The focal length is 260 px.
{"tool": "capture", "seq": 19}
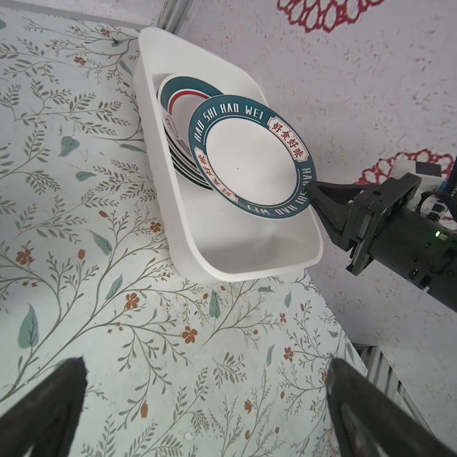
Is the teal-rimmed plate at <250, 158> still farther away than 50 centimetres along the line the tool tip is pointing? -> no
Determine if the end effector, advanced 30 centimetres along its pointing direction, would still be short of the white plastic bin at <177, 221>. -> no
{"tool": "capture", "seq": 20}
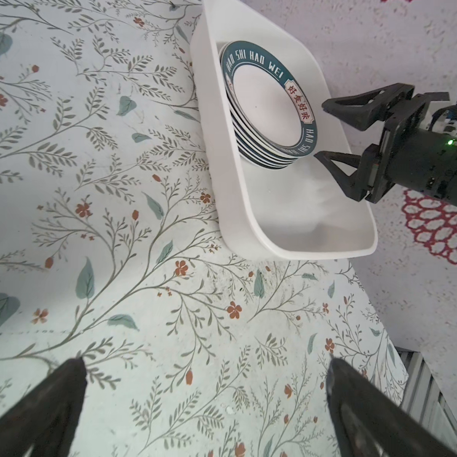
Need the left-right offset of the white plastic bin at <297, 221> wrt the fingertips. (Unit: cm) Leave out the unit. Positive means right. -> 13.3
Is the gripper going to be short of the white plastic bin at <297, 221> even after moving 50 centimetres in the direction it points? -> no
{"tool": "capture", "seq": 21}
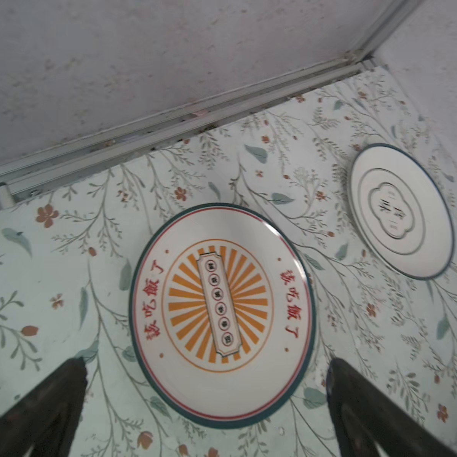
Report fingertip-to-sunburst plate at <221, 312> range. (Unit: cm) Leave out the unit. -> 14.4
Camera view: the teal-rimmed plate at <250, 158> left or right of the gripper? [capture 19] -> right
